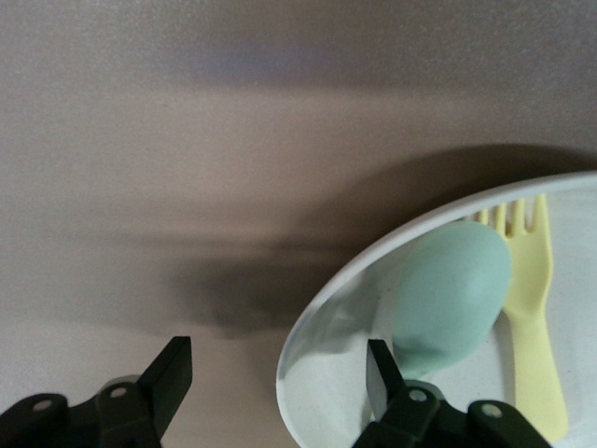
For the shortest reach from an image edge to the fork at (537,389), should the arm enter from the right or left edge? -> right
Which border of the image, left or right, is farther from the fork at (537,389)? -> left
